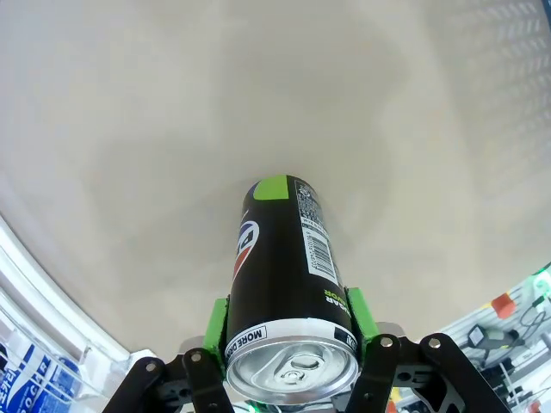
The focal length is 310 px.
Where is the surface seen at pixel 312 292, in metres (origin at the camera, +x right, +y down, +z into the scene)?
(0.011, 0.027, 0.115)

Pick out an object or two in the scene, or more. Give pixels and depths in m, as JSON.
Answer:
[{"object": "black can", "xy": [288, 275], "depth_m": 0.123}]

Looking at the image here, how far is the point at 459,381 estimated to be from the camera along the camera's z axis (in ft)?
0.247

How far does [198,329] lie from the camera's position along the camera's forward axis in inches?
12.35

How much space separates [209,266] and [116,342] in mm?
184

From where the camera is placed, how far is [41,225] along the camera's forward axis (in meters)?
0.240

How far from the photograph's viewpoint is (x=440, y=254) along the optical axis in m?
0.278

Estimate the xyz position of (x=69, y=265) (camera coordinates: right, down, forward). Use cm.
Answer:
(-21.7, 4.4, 26.5)

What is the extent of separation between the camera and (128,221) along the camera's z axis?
24.3 cm

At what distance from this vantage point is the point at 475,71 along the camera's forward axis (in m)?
0.190

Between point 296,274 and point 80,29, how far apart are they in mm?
225

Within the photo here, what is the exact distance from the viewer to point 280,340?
0.098 m

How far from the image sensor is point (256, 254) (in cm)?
14.0

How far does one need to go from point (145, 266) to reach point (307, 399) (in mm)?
206

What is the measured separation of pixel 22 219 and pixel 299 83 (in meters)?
0.288

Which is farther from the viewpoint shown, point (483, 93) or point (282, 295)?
point (483, 93)

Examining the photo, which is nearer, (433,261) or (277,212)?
(277,212)

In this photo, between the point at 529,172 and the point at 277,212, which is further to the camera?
the point at 529,172
